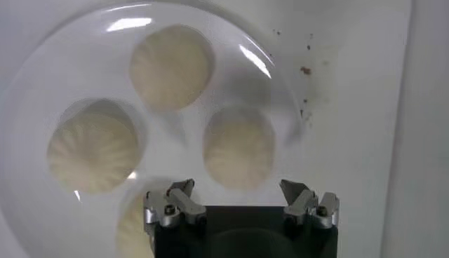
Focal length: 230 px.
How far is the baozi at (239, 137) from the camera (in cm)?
27.8
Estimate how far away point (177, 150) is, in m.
0.263
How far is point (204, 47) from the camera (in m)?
0.252
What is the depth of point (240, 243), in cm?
13.0
